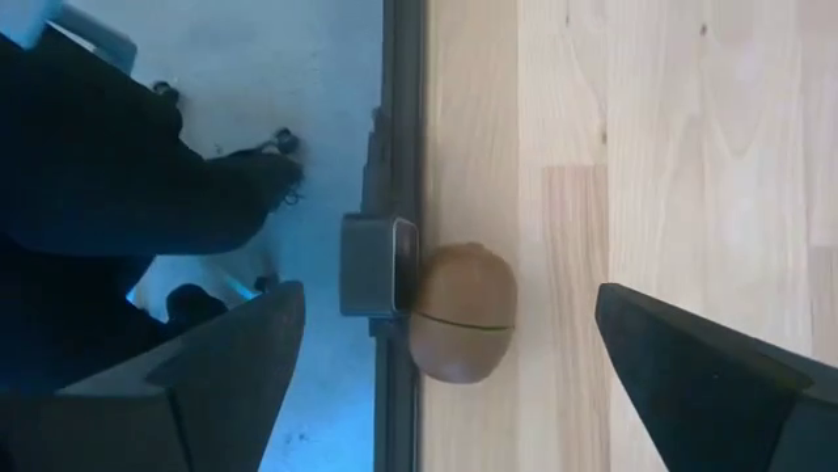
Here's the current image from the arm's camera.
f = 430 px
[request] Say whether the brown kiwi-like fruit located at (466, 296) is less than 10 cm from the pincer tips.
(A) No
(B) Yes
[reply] B
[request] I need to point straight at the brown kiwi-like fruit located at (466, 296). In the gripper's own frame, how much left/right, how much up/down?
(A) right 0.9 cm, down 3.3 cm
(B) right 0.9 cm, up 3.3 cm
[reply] A
